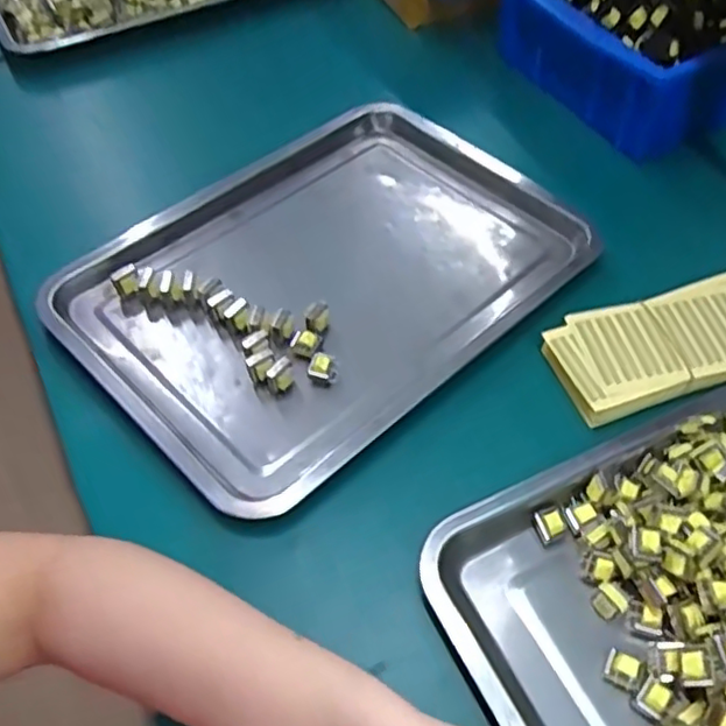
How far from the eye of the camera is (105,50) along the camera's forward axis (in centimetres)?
76.6

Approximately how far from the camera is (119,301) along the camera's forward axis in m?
0.558

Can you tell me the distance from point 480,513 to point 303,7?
66.8cm

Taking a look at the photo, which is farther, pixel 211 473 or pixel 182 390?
pixel 182 390

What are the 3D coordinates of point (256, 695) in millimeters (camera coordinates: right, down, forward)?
(-44, 139, 280)

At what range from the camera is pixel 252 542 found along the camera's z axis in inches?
16.97

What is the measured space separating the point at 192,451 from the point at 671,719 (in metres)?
0.324

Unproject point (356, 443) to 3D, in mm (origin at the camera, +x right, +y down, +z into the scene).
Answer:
(-4, 55, 459)

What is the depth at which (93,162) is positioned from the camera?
935mm

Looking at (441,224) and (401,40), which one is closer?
(441,224)

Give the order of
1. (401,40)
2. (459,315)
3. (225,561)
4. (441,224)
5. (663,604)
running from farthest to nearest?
(401,40) → (441,224) → (459,315) → (225,561) → (663,604)

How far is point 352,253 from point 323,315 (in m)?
0.102

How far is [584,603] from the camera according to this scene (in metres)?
0.401

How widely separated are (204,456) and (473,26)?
1.976ft

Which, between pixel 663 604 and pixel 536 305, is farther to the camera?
pixel 536 305

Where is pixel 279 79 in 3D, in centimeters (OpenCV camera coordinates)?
(-9.8, -32.9, 87.6)

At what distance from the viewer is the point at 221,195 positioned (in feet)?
2.035

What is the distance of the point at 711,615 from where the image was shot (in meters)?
0.355

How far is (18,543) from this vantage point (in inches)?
13.84

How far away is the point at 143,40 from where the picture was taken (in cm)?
78.0

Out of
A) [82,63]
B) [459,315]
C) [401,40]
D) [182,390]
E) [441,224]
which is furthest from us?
[401,40]

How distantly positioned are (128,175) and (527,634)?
0.803 meters

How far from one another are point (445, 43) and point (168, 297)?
489 millimetres
